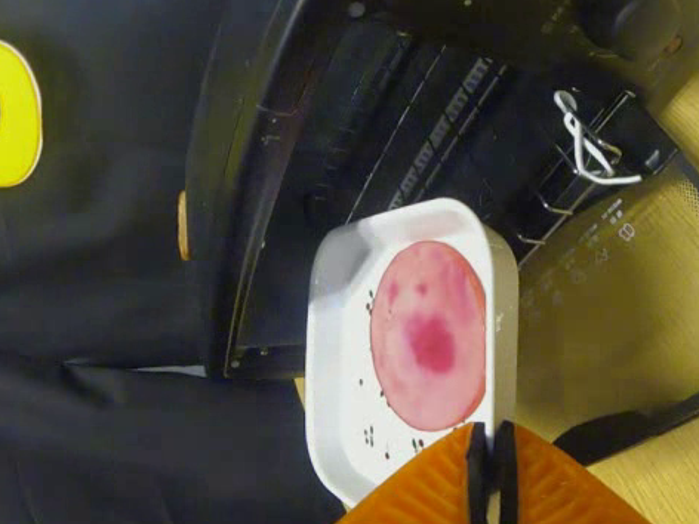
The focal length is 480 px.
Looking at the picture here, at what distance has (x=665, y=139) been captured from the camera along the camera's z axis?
0.527ft

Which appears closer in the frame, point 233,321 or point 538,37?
point 538,37

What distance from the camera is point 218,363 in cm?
29.7

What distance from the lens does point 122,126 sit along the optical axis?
0.607 metres

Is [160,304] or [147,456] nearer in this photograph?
[147,456]

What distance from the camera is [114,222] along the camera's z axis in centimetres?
72.1

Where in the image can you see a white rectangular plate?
(353,388)

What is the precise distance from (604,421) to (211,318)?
22.8 cm

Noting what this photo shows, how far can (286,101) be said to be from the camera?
0.156m

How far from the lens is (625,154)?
6.89 inches

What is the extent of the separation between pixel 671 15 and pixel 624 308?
0.557 feet

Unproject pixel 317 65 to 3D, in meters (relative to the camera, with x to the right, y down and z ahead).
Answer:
(-0.015, -0.073, 0.146)

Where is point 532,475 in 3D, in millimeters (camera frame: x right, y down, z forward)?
(42, 64, 105)

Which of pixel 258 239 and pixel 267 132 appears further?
pixel 258 239

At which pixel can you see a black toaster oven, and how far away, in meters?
[375,17], 0.134 meters

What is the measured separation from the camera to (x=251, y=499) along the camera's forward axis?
708mm

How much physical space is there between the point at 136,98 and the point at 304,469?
0.706 meters

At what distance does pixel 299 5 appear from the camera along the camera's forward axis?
5.01 inches

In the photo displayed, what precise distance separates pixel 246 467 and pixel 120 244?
0.468 metres
